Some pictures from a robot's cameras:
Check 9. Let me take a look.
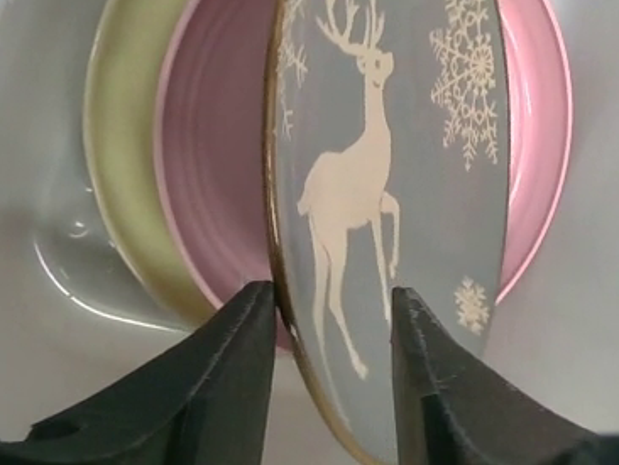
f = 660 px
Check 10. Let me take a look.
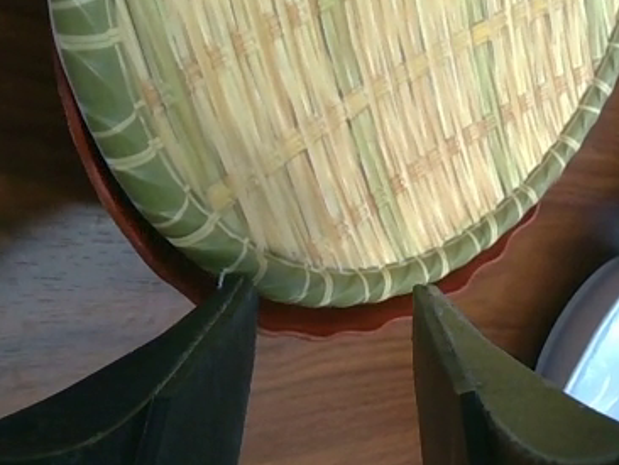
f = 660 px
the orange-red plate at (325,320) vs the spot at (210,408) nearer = spot at (210,408)
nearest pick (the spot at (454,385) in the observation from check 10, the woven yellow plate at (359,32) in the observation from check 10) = spot at (454,385) in the observation from check 10
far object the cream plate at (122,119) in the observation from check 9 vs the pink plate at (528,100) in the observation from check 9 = pink plate
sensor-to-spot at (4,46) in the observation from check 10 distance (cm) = 14.4
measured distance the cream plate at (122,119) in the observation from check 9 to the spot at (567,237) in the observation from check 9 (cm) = 20.3
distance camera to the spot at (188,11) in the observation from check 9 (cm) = 23.1
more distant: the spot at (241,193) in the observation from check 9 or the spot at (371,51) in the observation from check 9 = spot at (241,193) in the observation from check 9
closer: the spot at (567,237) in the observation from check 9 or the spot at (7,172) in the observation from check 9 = spot at (7,172) in the observation from check 9
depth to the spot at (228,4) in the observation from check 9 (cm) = 23.8
